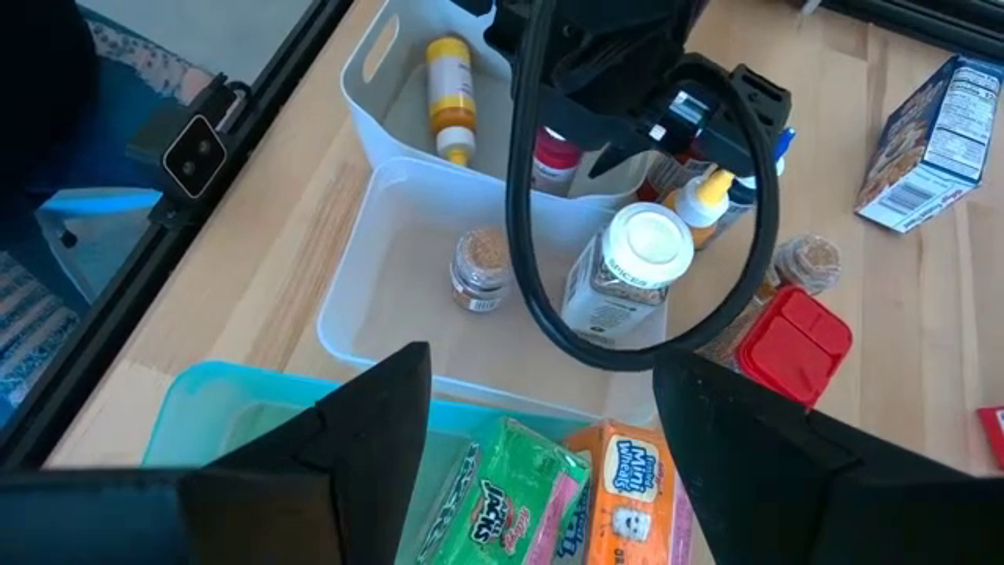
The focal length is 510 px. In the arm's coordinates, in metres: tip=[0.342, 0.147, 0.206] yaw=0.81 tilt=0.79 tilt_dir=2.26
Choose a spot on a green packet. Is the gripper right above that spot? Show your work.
Green packet: at (502, 487)
Going straight down, the gripper lands at: (497, 430)
Error right in the picture ≈ 0.002 m
Error up in the picture ≈ -0.021 m
Picture right, in the arm's axes = (cos(yaw), sin(yaw)) = (cos(0.81), sin(0.81)) = (0.689, 0.724)
Picture up, in the arm's axes = (-sin(yaw), cos(yaw)) = (-0.724, 0.689)
Move = error right × picture right + error up × picture up = 0.002 × (0.689, 0.724) + (-0.021) × (-0.724, 0.689) = (0.017, -0.013) m
Goal = tip + move = (0.342, 0.147) + (0.017, -0.013) = (0.359, 0.134) m
Length of the move = √(0.017² + (-0.013)²) = 0.021 m
Lined up (within 0.02 m)? 0.021 ≥ 0.02, so no
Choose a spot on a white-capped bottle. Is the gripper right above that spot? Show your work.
White-capped bottle: at (628, 273)
Going straight down, the gripper lands at: (497, 430)
Error right in the picture ≈ 0.067 m
Error up in the picture ≈ 0.079 m
Picture right, in the arm's axes = (cos(yaw), sin(yaw)) = (cos(0.81), sin(0.81)) = (0.689, 0.724)
Picture up, in the arm's axes = (-sin(yaw), cos(yaw)) = (-0.724, 0.689)
Move = error right × picture right + error up × picture up = 0.067 × (0.689, 0.724) + 0.079 × (-0.724, 0.689) = (-0.011, 0.103) m
Goal = tip + move = (0.342, 0.147) + (-0.011, 0.103) = (0.331, 0.250) m
Length of the move = √((-0.011)² + 0.103²) = 0.104 m
Lined up (within 0.02 m)? 0.104 ≥ 0.02, so no
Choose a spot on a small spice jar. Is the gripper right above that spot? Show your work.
Small spice jar: at (479, 267)
Going straight down, the gripper lands at: (497, 430)
Error right in the picture ≈ -0.005 m
Error up in the picture ≈ 0.099 m
Picture right, in the arm's axes = (cos(yaw), sin(yaw)) = (cos(0.81), sin(0.81)) = (0.689, 0.724)
Picture up, in the arm's axes = (-sin(yaw), cos(yaw)) = (-0.724, 0.689)
Move = error right × picture right + error up × picture up = -0.005 × (0.689, 0.724) + 0.099 × (-0.724, 0.689) = (-0.075, 0.065) m
Goal = tip + move = (0.342, 0.147) + (-0.075, 0.065) = (0.267, 0.212) m
Length of the move = √((-0.075)² + 0.065²) = 0.099 m
Lined up (within 0.02 m)? 0.099 ≥ 0.02, so no
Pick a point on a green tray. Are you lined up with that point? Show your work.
Green tray: at (221, 424)
Going straight down, the gripper lands at: (497, 430)
Error right in the picture ≈ -0.147 m
Error up in the picture ≈ 0.016 m
Picture right, in the arm's axes = (cos(yaw), sin(yaw)) = (cos(0.81), sin(0.81)) = (0.689, 0.724)
Picture up, in the arm's axes = (-sin(yaw), cos(yaw)) = (-0.724, 0.689)
Move = error right × picture right + error up × picture up = -0.147 × (0.689, 0.724) + 0.016 × (-0.724, 0.689) = (-0.113, -0.095) m
Goal = tip + move = (0.342, 0.147) + (-0.113, -0.095) = (0.229, 0.052) m
Length of the move = √((-0.113)² + (-0.095)²) = 0.148 m
Lined up (within 0.02 m)? 0.148 ≥ 0.02, so no
